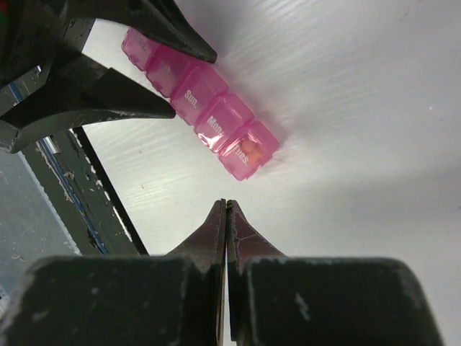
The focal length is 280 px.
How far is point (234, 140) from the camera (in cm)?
20.0
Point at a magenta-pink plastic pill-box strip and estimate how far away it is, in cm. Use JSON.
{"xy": [227, 127], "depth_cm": 19.9}
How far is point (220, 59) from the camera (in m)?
0.21
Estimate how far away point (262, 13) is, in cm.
18.4
